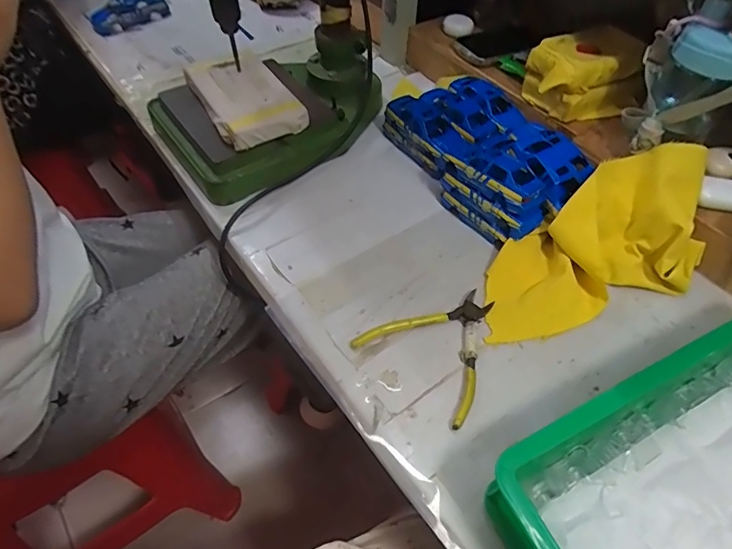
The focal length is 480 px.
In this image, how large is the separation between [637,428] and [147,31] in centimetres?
97.5

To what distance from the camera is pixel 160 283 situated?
0.645 metres

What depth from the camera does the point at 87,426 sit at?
616 millimetres

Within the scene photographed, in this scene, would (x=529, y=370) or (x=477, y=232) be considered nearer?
(x=529, y=370)

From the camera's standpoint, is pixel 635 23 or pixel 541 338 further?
pixel 635 23

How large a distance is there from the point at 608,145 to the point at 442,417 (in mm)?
426

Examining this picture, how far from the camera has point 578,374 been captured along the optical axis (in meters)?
0.471

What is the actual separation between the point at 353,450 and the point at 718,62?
3.310 feet

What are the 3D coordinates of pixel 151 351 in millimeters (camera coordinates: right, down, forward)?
(-261, 94, 616)

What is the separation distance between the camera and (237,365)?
4.193 ft

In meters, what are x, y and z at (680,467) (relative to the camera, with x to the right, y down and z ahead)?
(0.248, 0.153, 0.365)

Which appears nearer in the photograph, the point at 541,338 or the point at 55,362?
the point at 541,338

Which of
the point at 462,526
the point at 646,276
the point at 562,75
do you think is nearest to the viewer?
the point at 462,526

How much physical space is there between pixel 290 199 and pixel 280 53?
1.304ft

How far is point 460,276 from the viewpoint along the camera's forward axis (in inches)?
21.54

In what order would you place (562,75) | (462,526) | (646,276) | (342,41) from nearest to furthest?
(462,526), (646,276), (562,75), (342,41)

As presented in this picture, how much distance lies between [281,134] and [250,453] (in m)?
0.846

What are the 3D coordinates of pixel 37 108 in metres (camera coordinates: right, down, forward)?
(-0.593, -0.301, 0.925)

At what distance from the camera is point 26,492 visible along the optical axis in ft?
2.264

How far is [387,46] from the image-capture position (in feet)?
2.778

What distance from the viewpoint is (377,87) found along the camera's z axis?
71.9 centimetres

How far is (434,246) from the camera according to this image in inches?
22.81

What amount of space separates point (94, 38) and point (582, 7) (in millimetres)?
823
